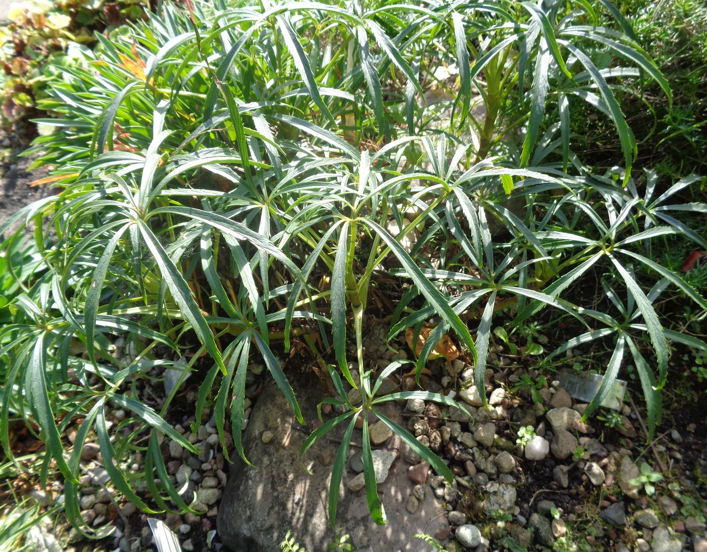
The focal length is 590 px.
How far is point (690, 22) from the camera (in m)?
0.640
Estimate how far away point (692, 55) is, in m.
0.640
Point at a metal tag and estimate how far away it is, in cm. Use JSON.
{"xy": [592, 388], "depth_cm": 64.7}
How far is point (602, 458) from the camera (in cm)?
60.9
